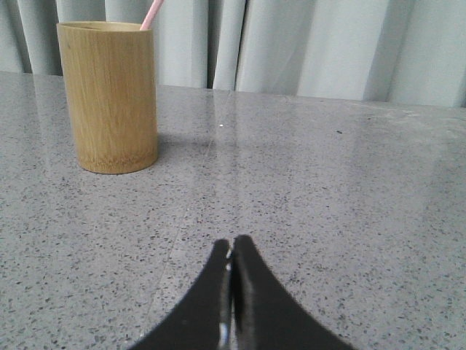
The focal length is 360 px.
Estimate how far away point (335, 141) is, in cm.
45.9
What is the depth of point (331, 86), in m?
0.675
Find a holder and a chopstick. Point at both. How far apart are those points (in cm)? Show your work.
Holder: pixel (110, 97), depth ≈ 30.6 cm
Chopstick: pixel (151, 13), depth ≈ 31.3 cm
Difference in the image plane ≈ 8.1 cm
Depth difference = 31.3 - 30.6 = 0.7 cm
Total distance = √(difference in the image plane² + depth difference²) = √(8.1² + 0.7²) = 8.1 cm
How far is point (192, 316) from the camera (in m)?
0.071
